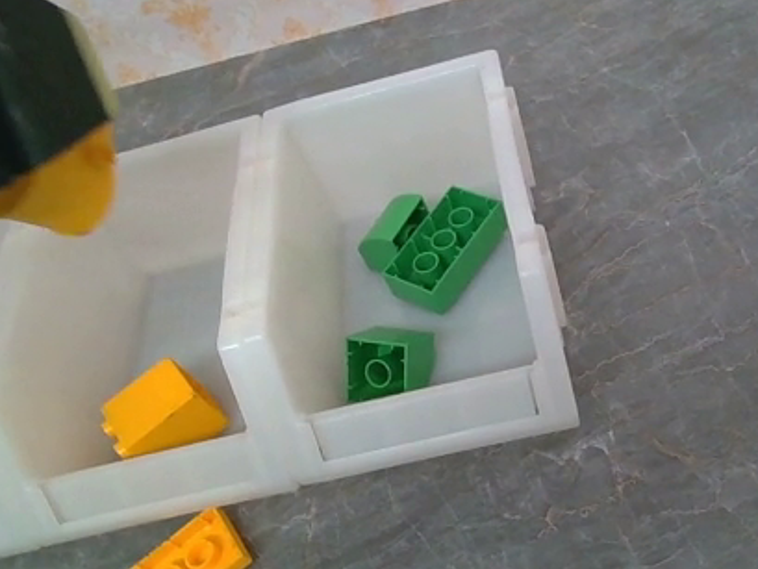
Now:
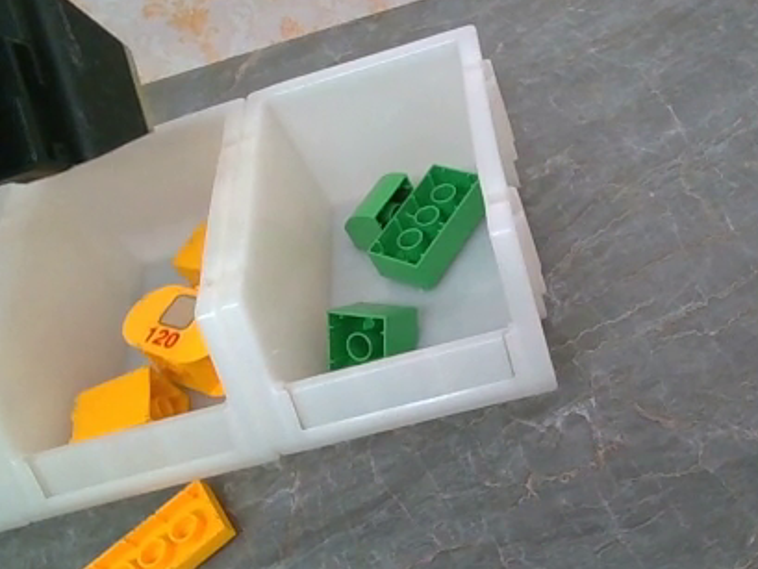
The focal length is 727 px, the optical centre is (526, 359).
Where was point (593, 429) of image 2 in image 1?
[612, 463]
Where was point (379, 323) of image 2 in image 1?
[398, 350]
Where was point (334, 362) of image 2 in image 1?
[352, 388]
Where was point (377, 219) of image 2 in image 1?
[393, 242]
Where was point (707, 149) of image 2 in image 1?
[722, 178]
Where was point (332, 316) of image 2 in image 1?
[351, 342]
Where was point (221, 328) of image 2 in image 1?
[244, 360]
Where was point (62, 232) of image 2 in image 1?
[69, 247]
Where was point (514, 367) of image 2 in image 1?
[538, 404]
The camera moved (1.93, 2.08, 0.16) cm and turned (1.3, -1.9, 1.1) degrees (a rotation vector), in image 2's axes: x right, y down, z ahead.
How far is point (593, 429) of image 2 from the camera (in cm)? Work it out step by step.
In image 1: (612, 463)
Lens distortion: small
With the camera's turn undone = (612, 463) rotated by (-1.3, 1.9, -1.1) degrees = (639, 478)
Shift in y = 478 - 429 = 49 px
Pixels from centre = 478 - 359 = 119 px
Depth = (focal length * move down - pixels from centre * move ahead) / shift = (727 * 2.08 - 119 * 0.16) / 49 = (1512.16 - 19.04) / 49 = 1493.12 / 49 = 30.5 cm
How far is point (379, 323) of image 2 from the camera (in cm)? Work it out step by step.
In image 1: (398, 350)
Lens distortion: small
With the camera's turn undone = (398, 350) rotated by (-1.3, 1.9, -1.1) degrees = (423, 369)
Shift in y = 369 - 323 = 46 px
Pixels from centre = 369 - 359 = 10 px
Depth = (focal length * move down - pixels from centre * move ahead) / shift = (727 * 2.08 - 10 * 0.16) / 46 = (1512.16 - 1.6) / 46 = 1510.56 / 46 = 32.8 cm
